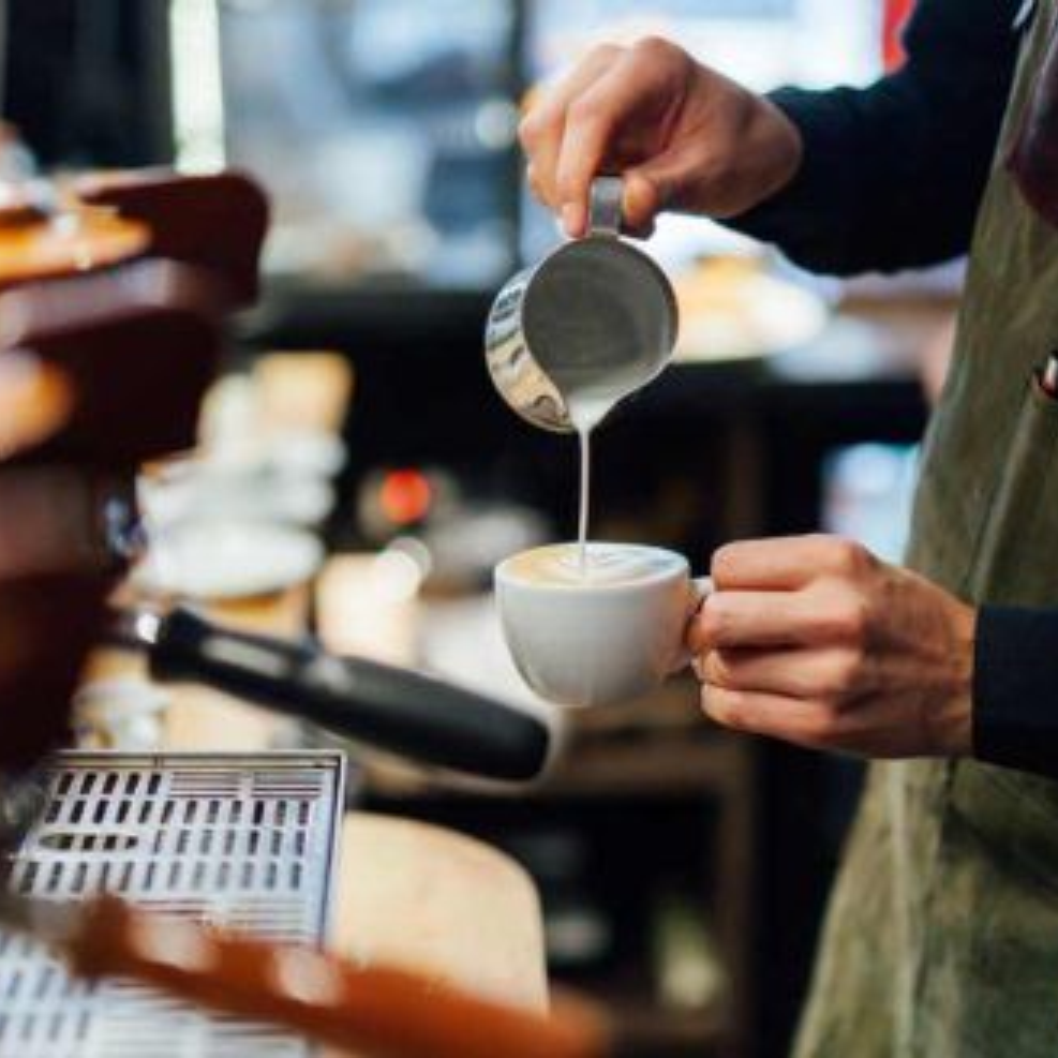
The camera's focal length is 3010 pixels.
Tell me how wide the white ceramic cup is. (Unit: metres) 0.08 m
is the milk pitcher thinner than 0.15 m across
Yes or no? yes
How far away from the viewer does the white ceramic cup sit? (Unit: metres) 1.27 m
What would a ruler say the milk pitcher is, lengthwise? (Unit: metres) 0.12 m
